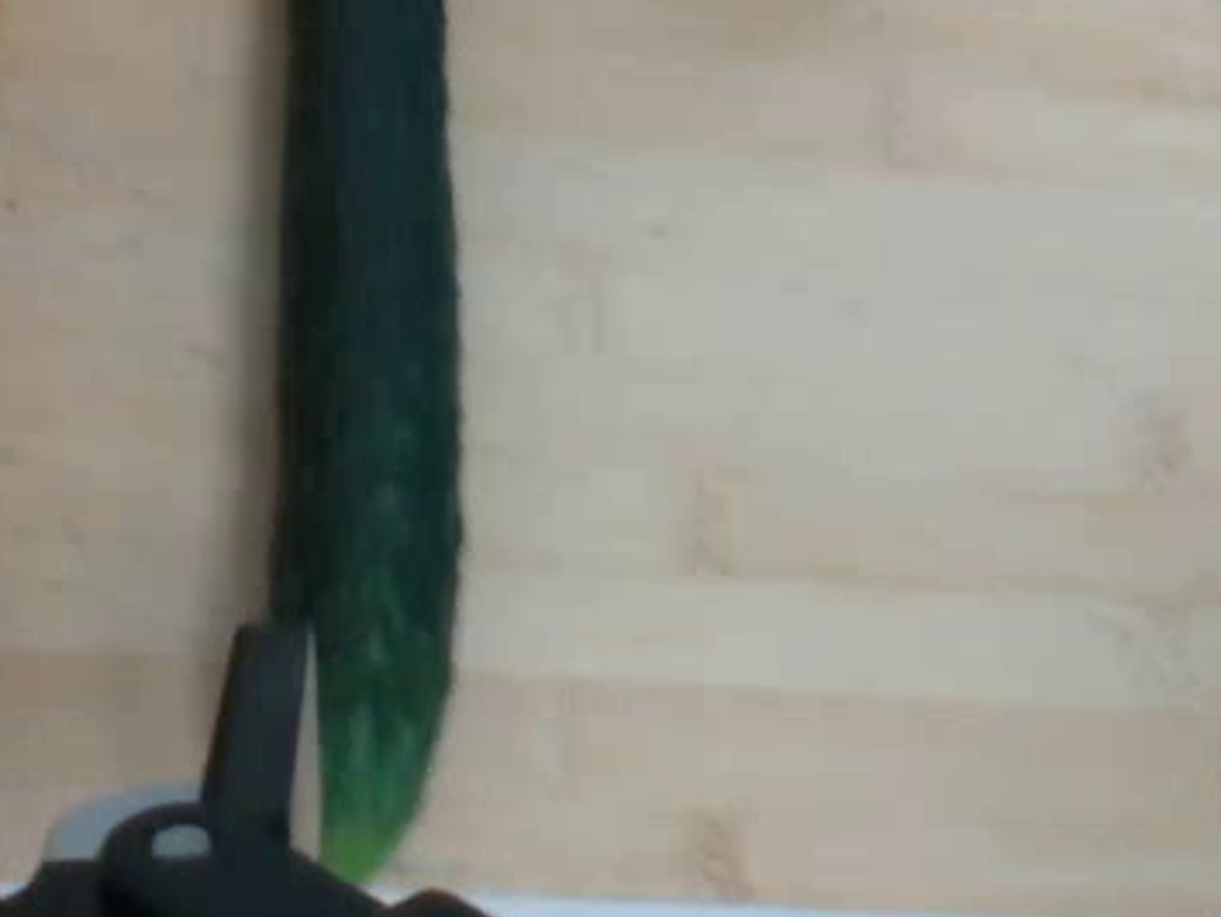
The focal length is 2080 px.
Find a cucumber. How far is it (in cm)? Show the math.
Pixel: (370, 536)
Endpoints: (285, 246), (454, 245)
Apparent size = √((454 - 285)² + (246 - 245)²) = 169 px
Real size ≈ 3.5 cm
Depth = focal length · real size / apparent size = 2080 · 3.5 / 169 = 43.1 cm
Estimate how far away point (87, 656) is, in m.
0.429
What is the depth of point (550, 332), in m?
0.464
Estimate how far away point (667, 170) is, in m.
0.477
